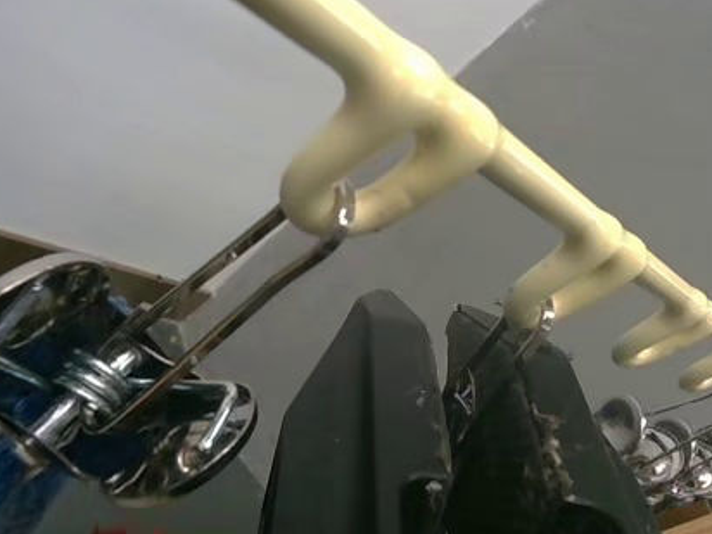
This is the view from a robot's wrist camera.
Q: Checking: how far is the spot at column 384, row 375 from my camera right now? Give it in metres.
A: 0.071 m from the camera.
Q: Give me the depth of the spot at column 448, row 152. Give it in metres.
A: Estimated at 0.075 m.
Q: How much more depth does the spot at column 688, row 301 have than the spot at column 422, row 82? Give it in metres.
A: by 0.045 m
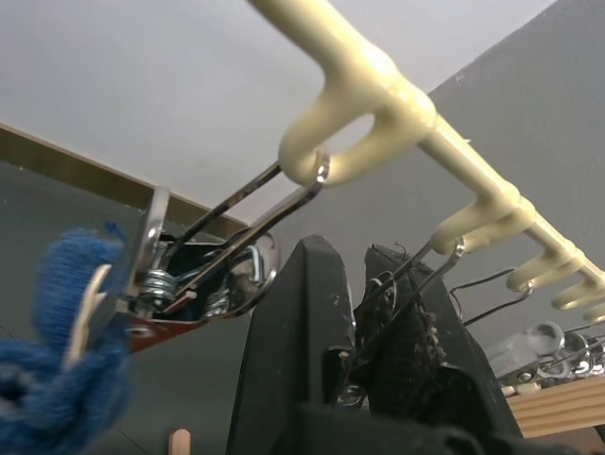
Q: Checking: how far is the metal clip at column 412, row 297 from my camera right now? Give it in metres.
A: 0.076 m from the camera.
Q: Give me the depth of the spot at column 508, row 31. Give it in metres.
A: Estimated at 0.841 m.
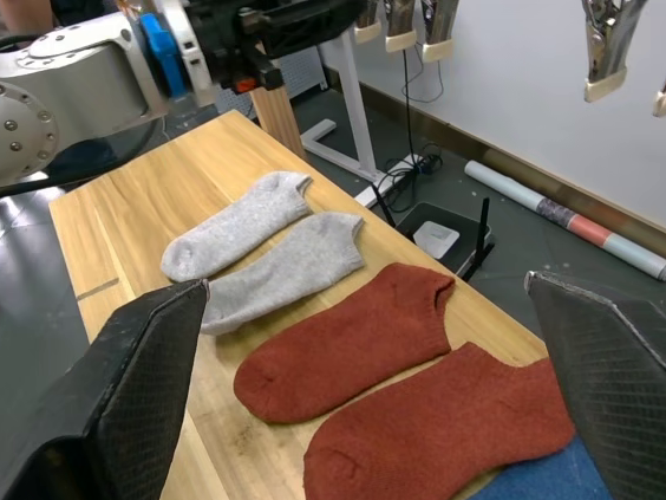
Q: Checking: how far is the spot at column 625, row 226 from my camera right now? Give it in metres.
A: 1.103 m from the camera.
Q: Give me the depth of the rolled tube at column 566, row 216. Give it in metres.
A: Estimated at 1.174 m.
